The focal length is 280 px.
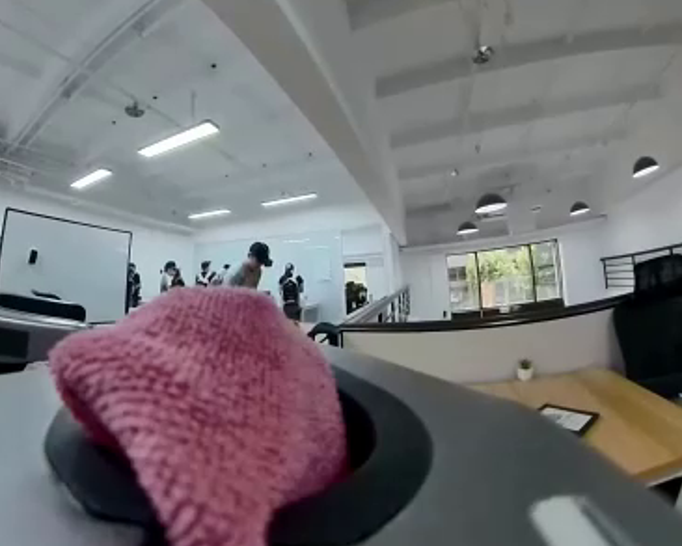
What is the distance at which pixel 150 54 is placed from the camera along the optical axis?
191.7cm

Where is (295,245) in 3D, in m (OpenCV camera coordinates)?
(-1.005, -0.614, 6.332)

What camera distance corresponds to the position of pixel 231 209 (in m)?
6.333

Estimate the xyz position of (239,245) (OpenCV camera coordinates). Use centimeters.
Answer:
(-225.4, -58.5, 606.7)

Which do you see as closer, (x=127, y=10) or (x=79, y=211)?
(x=127, y=10)

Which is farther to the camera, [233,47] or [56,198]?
[56,198]

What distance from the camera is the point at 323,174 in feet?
19.612

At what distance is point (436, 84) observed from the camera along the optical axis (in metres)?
3.359

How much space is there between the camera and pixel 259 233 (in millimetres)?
6260

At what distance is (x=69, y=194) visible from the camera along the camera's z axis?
3523 mm

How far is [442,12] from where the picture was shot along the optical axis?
2.173 meters

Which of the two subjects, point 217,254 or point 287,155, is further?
point 217,254

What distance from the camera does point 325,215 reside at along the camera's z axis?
6.350m

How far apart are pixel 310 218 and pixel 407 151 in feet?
8.328

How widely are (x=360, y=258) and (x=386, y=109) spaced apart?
342.2 centimetres

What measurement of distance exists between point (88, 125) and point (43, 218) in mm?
2753

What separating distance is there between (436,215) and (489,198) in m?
2.850
